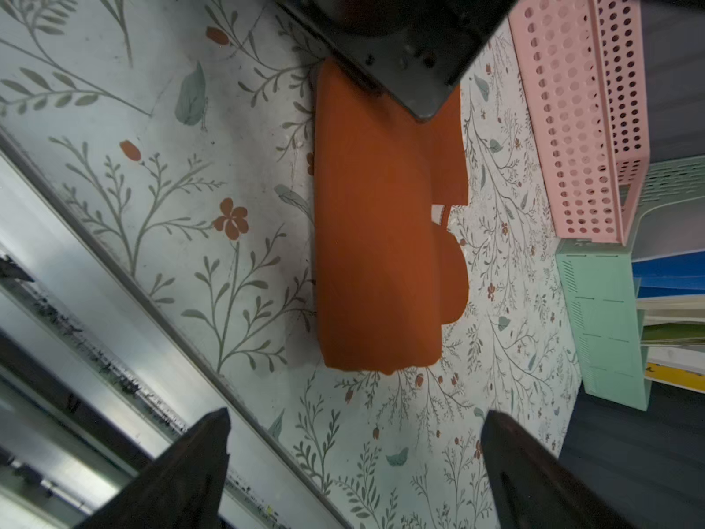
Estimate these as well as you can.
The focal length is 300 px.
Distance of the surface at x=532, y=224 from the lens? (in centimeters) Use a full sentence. The distance from the camera to the surface at x=532, y=224 is 40.5 centimeters.
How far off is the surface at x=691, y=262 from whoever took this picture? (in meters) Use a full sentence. Measured from the camera, the surface at x=691, y=262 is 0.389 meters away.
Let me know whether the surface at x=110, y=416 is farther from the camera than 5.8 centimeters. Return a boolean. True
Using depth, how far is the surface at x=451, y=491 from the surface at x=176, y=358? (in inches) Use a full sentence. The distance of the surface at x=451, y=491 from the surface at x=176, y=358 is about 11.4 inches.
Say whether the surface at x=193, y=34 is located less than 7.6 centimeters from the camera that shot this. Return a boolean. False
